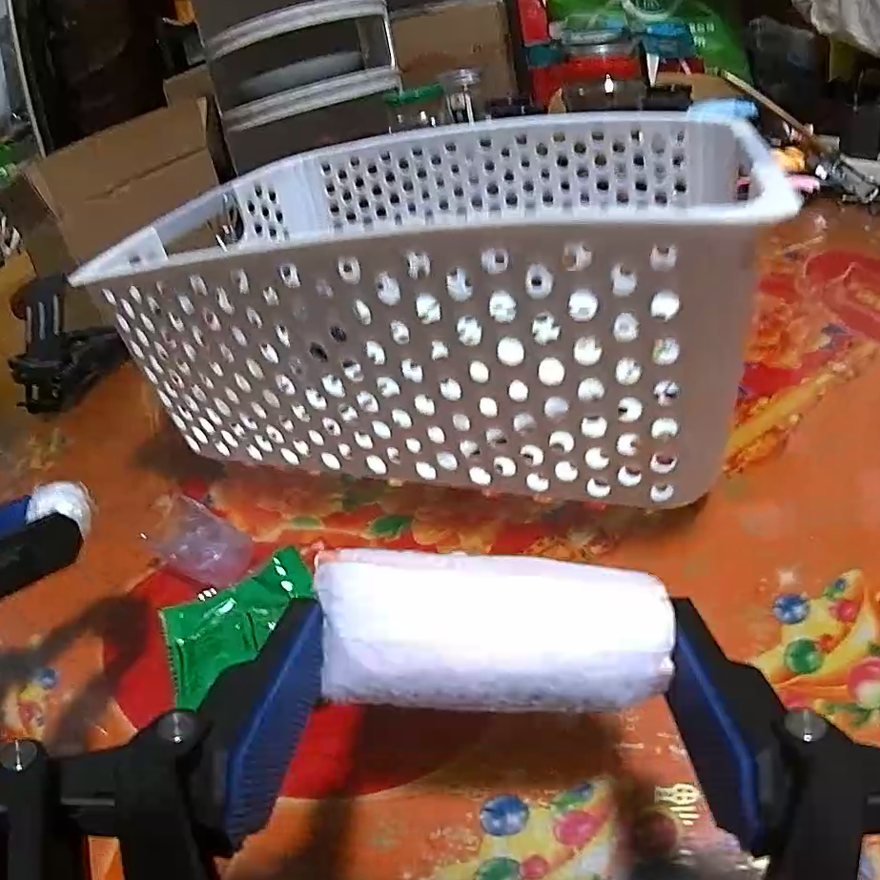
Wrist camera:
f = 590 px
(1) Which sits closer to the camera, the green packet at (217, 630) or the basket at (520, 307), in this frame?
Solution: The basket.
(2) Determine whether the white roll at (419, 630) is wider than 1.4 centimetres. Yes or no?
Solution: Yes.
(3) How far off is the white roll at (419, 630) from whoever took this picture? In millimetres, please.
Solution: The white roll at (419, 630) sits about 105 millimetres away.
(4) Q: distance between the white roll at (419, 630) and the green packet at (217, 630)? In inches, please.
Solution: Roughly 5.1 inches.
